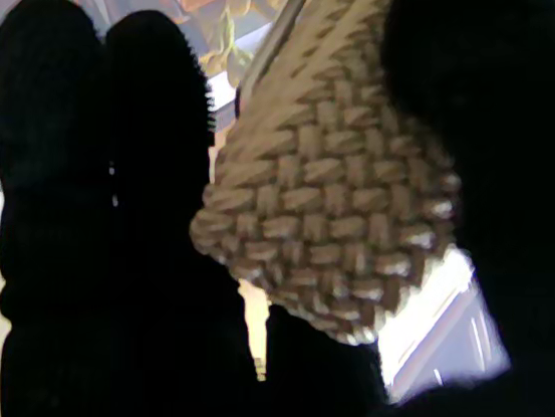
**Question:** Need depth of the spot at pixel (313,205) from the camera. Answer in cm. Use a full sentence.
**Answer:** In this image, the depth of the spot at pixel (313,205) is roughly 8.7 cm.

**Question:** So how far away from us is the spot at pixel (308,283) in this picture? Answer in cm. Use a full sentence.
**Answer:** Relative to the camera, the spot at pixel (308,283) sits at a depth of 9.1 cm.

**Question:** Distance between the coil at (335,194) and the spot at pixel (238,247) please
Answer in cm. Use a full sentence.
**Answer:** Going straight from the coil at (335,194) to the spot at pixel (238,247) covers 1.7 cm.

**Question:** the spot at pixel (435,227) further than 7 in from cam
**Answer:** no

